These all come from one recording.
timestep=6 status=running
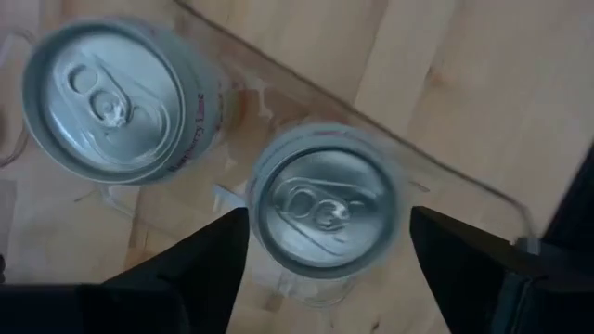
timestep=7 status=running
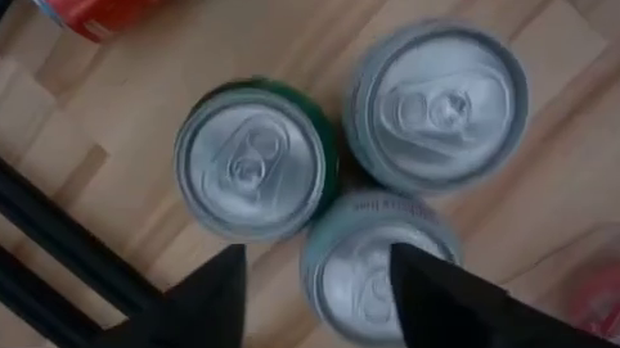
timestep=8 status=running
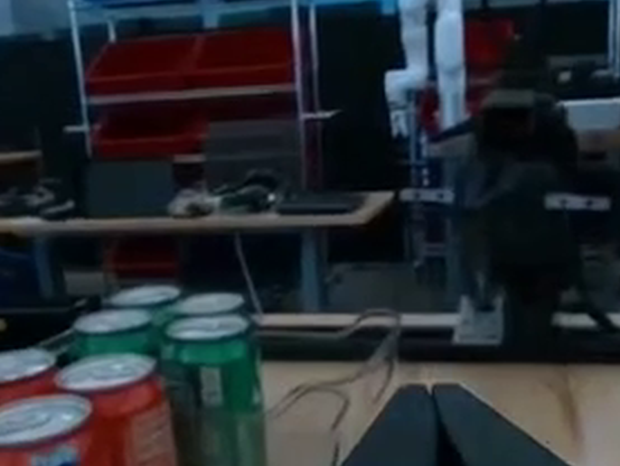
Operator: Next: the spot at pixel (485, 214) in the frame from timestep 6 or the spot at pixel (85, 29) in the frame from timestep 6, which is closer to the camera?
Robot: That would be the spot at pixel (85, 29) in the frame from timestep 6.
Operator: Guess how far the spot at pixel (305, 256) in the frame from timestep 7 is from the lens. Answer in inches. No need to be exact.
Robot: Maybe 6 inches.
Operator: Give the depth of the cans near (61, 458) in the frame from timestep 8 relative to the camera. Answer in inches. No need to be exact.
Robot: It's 13 inches away.
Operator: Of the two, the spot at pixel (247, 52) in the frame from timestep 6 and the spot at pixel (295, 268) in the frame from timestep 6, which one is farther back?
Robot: Probably the spot at pixel (247, 52) in the frame from timestep 6.
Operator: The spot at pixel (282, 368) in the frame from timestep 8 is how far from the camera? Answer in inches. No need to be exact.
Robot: 30 inches from the camera.
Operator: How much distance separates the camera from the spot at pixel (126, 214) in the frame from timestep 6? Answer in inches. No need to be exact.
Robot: The depth is 9 inches.
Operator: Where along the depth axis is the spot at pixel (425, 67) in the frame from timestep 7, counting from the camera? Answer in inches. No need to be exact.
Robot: The depth is 5 inches.
